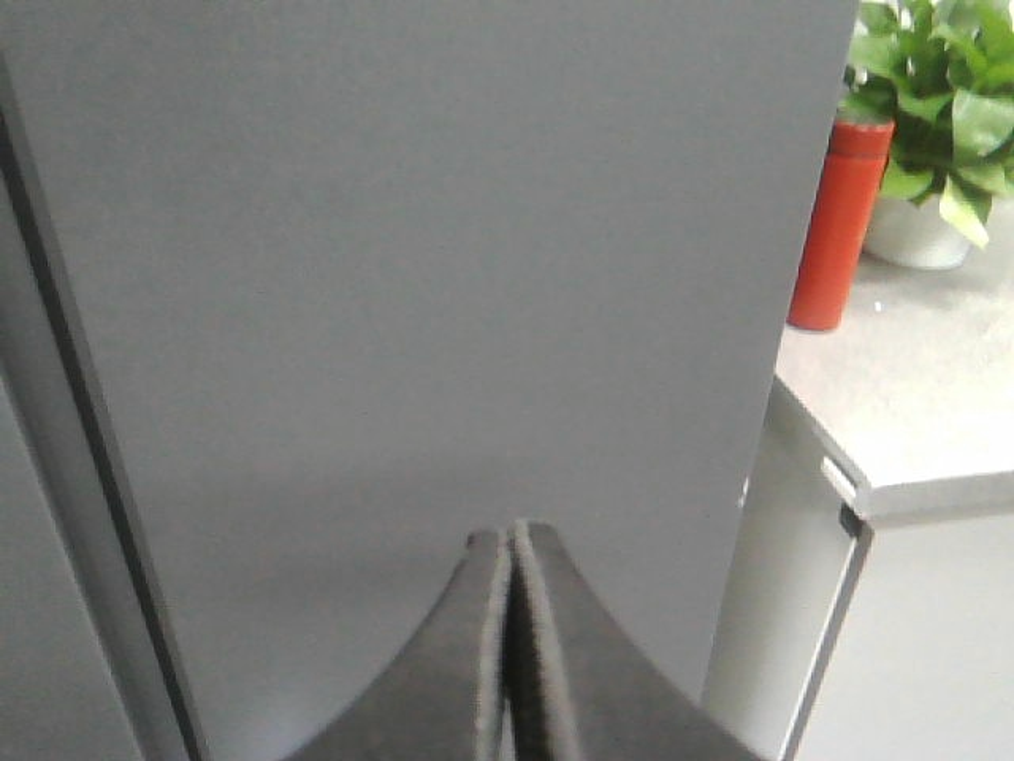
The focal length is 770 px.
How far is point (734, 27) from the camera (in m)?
0.434
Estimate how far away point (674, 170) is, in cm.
46.6
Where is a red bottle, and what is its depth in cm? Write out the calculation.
Position in the image: (840, 222)
Endpoints: (813, 330), (865, 124)
Size in the image = √((865 − 813)² + (330 − 124)²) = 212 px
Physical size ≈ 22.5 cm
Depth = focal length × physical size / size in the image = 770 × 22.5 / 212 = 81.7 cm
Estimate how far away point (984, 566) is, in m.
0.769
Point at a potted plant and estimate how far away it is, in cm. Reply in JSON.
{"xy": [935, 111], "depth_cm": 83.8}
